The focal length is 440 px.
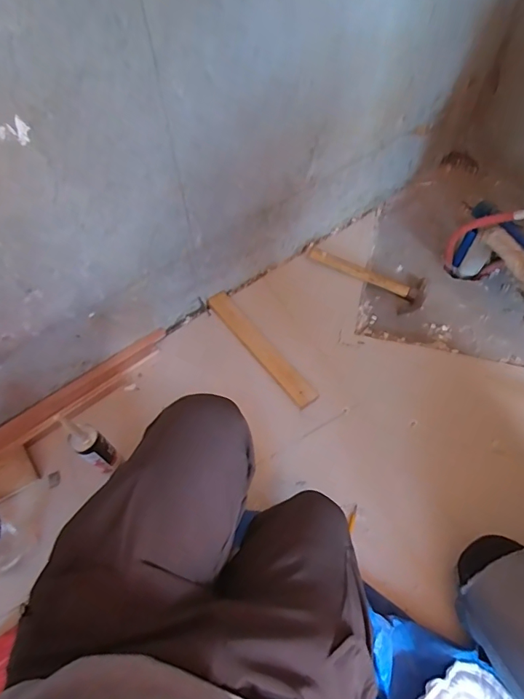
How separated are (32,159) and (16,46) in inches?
5.62

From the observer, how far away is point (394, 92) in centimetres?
98.3

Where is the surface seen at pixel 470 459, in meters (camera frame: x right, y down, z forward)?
(0.416, 0.219, 0.877)

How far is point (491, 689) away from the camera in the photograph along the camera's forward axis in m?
0.661

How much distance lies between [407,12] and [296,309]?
2.040ft

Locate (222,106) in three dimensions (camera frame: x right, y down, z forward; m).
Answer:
(-0.066, -0.406, 0.735)

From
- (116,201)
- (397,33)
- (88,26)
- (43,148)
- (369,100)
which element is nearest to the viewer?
(88,26)

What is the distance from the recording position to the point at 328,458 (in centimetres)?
89.2

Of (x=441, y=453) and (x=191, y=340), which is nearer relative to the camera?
(x=441, y=453)

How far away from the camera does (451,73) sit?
1041mm

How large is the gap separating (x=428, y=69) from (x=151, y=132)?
68.0 centimetres

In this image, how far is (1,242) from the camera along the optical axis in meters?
0.672

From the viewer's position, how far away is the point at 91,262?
79.5 centimetres

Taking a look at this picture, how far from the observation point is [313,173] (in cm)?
101.1

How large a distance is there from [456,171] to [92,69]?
3.619 ft

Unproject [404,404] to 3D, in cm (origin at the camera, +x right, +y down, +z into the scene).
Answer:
(30.7, 11.8, 94.8)

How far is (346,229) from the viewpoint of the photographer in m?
1.205

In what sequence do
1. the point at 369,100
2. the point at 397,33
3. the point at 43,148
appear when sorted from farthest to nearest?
1. the point at 369,100
2. the point at 397,33
3. the point at 43,148

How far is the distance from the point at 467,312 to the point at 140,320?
0.774 meters

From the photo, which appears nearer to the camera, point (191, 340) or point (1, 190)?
point (1, 190)

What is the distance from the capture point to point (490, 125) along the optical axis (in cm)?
120.3

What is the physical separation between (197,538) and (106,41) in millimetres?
618

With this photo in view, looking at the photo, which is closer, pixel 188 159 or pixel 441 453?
pixel 188 159
